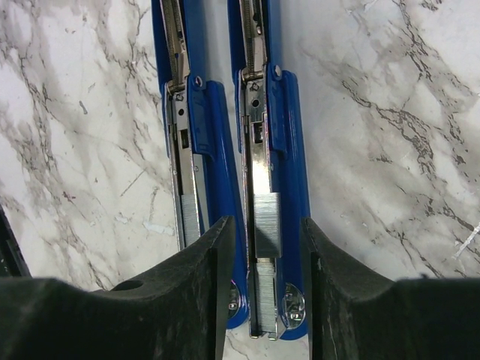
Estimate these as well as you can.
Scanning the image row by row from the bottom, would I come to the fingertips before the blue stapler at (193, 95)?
Yes.

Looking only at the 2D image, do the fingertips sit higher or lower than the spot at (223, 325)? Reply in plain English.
The fingertips are higher in the 2D image.

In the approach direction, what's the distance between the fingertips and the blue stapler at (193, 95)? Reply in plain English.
To be level with the blue stapler at (193, 95), the gripper must still advance 74 millimeters.

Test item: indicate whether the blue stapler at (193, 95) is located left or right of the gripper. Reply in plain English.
With the gripper as reference, the blue stapler at (193, 95) sits to the left.

